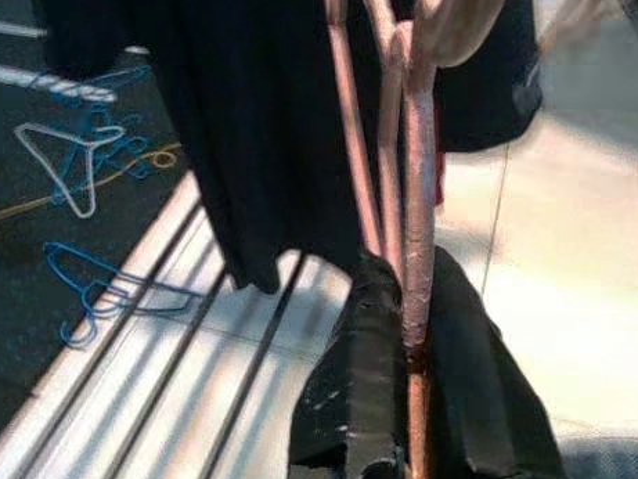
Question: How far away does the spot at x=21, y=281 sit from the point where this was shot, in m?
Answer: ~0.995 m.

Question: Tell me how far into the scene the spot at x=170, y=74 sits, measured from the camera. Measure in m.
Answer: ~0.566 m.

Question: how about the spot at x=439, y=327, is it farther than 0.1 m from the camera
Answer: No.

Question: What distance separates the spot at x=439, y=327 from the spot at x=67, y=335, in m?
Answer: ~0.967 m.

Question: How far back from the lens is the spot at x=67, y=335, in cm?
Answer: ~93.2 cm.

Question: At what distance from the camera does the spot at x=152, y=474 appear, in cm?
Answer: ~80.1 cm.

